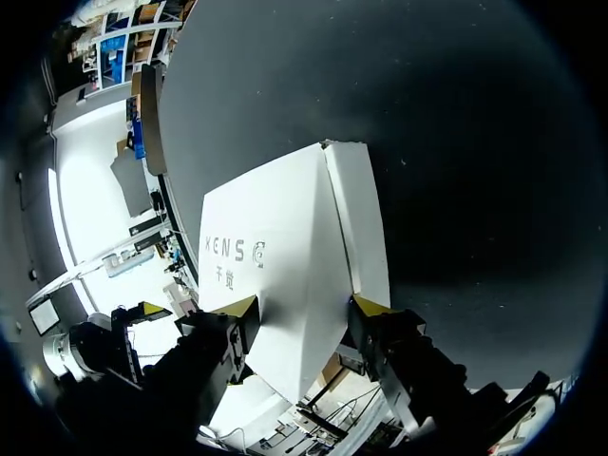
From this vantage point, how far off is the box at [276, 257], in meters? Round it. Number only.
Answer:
0.11
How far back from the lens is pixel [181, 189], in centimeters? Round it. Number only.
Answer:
48
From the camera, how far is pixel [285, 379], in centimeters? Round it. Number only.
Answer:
11
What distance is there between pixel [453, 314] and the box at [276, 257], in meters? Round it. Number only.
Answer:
0.13
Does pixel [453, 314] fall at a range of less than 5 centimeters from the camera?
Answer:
No
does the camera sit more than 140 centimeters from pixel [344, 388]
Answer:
Yes
